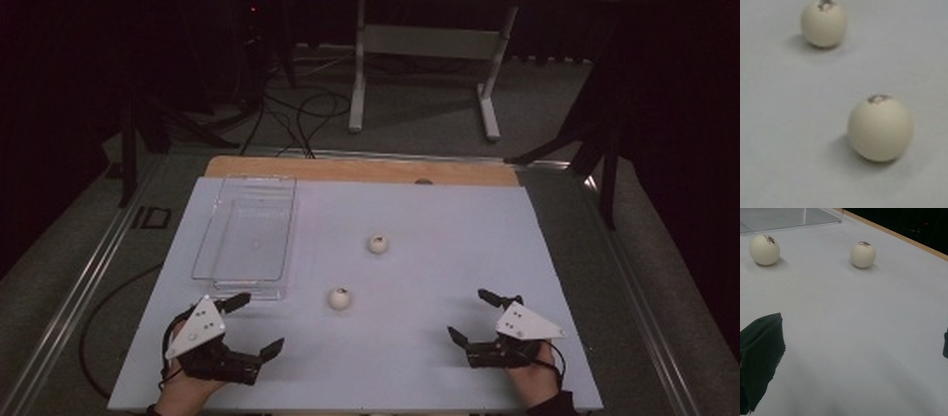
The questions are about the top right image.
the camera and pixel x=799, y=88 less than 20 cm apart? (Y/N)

N

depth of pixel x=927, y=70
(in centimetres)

35.1 cm

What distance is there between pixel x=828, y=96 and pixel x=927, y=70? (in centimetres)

9.0 cm

